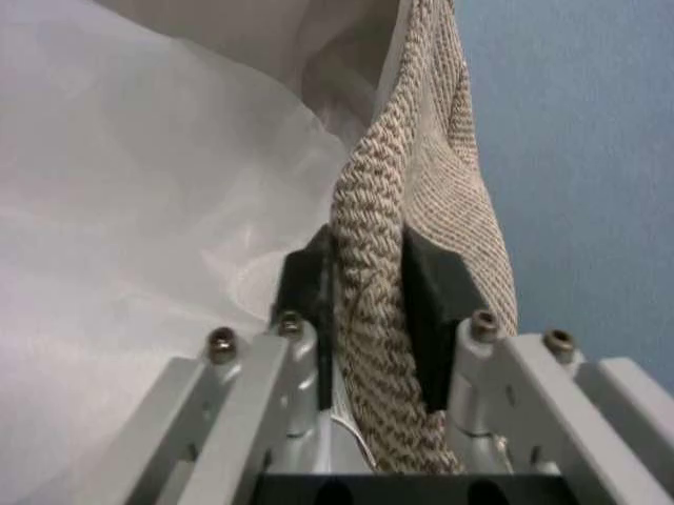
lens-to-surface at 657,274 distance ... 34 centimeters
camera range to the surface at 403,125 ... 12 centimeters
depth of the surface at 498,179 ... 40 centimeters
more distant: the surface at 543,178 or the surface at 357,200 ... the surface at 543,178
line length the surface at 569,253 to the surface at 357,200 ... 36 centimeters
the surface at 589,243 z-depth ... 36 centimeters
distance from camera to the surface at 569,253 ... 37 centimeters
